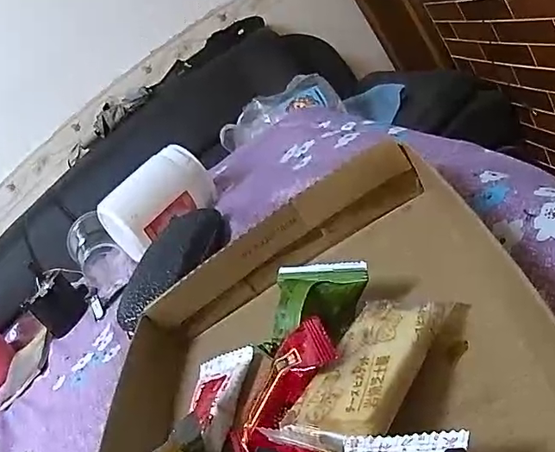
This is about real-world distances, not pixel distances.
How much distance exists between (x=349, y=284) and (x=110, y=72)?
1.629 m

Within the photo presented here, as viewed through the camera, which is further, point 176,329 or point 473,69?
point 473,69

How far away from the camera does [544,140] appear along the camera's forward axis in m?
1.038

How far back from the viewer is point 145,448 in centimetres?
26.6

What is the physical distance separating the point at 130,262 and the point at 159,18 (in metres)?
1.318

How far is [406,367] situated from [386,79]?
1.292 metres

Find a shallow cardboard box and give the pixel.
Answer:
[546, 350]

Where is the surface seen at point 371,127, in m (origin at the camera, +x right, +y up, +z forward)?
(0.084, 0.093, 0.484)

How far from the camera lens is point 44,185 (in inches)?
66.11

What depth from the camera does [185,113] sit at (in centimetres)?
154.5

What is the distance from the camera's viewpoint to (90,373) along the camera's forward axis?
43.2cm

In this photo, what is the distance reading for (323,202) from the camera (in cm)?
32.2

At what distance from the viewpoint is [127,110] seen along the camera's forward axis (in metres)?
1.624

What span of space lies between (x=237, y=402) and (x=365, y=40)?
172.3cm

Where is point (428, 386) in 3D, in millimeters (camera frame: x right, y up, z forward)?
(58, -61, 192)

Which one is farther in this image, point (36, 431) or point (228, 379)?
point (36, 431)

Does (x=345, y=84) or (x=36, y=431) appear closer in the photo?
(x=36, y=431)

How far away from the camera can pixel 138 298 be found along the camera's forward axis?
15.69 inches
